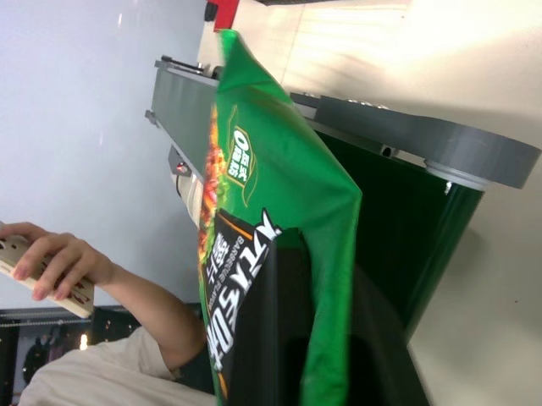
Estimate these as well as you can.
bag position in the image	x=279, y=187
depth of the point at x=226, y=174	14.3 cm
